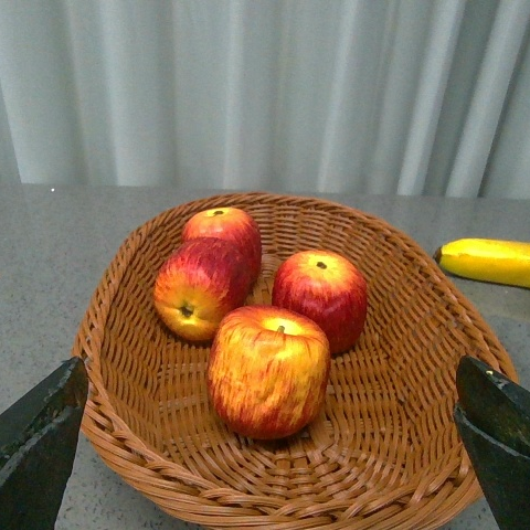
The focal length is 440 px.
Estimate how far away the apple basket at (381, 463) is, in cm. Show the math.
True size ≈ 23.2 cm
Opposite edges: (74, 354), (513, 368)
Size in pixels = √((513 − 74)² + (368 − 354)²) = 439 px
Depth = focal length × true size / size in pixels = 440 × 23.2 / 439 = 23.3 cm
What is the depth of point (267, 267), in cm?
42.7
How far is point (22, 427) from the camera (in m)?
0.074
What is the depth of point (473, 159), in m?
0.632
